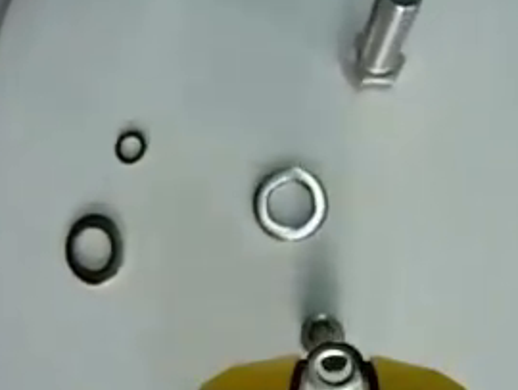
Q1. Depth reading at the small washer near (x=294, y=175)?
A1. 19.5 centimetres

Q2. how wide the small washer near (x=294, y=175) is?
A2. 3.4 centimetres

